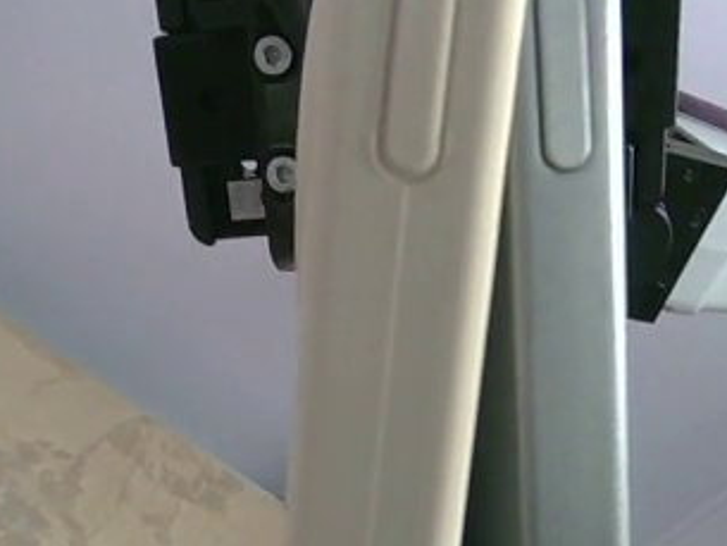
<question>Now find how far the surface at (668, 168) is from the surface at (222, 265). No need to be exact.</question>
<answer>50 centimeters</answer>
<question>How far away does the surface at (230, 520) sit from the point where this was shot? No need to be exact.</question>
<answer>66 centimeters</answer>
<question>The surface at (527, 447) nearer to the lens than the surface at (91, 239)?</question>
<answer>yes</answer>
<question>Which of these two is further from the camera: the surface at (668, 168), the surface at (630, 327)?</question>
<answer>the surface at (630, 327)</answer>
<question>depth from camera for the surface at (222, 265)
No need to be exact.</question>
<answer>75 centimeters</answer>
